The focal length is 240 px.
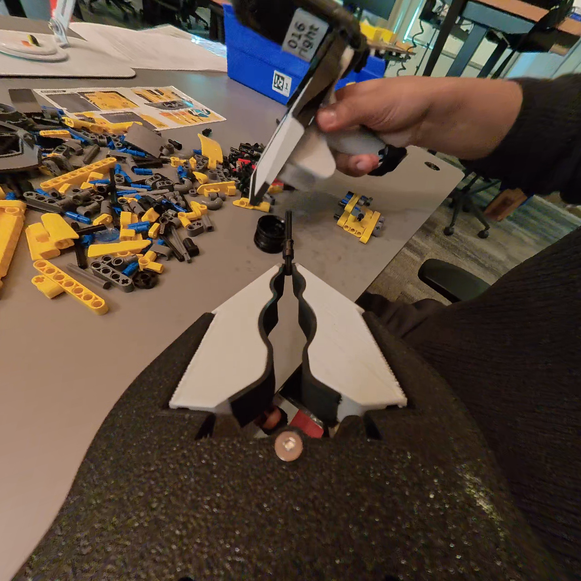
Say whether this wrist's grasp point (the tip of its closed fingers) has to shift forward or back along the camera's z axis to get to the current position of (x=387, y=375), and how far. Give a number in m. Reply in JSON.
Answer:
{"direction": "back", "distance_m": 0.081}

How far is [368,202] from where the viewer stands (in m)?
0.289

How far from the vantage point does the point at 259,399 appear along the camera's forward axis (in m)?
0.071

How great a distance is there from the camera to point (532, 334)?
7.12 inches

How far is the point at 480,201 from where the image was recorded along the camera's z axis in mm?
2546

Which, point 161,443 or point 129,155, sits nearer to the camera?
point 161,443

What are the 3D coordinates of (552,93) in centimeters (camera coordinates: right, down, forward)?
(24.1, -18.2, 22.5)

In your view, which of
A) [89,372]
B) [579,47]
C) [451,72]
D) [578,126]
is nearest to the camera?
[89,372]

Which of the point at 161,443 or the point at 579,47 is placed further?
the point at 579,47

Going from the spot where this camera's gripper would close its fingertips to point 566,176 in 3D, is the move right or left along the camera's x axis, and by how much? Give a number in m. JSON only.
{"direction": "right", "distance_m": 0.288}

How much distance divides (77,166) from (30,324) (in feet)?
0.544

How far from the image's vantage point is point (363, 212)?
273 millimetres

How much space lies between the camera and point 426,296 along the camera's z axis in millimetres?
1403

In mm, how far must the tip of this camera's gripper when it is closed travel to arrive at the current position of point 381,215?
227

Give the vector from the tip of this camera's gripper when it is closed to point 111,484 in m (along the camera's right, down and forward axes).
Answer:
(-0.036, 0.054, -0.103)

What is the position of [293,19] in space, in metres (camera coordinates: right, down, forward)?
(0.003, -0.230, 0.207)

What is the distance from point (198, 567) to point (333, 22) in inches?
12.82

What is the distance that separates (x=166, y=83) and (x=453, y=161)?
3672mm

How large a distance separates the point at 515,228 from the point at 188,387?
10.711 ft

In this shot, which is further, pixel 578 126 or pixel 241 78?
pixel 241 78

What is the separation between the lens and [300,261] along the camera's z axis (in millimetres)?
230

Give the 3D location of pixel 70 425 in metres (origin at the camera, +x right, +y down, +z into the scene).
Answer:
(-0.106, 0.066, 0.118)

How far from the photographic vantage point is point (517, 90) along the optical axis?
22.6cm

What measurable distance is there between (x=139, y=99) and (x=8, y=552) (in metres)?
0.466

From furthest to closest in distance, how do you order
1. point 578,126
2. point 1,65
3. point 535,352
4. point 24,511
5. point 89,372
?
point 1,65, point 578,126, point 535,352, point 89,372, point 24,511

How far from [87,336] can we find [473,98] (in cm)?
36.2

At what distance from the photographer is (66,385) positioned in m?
0.127
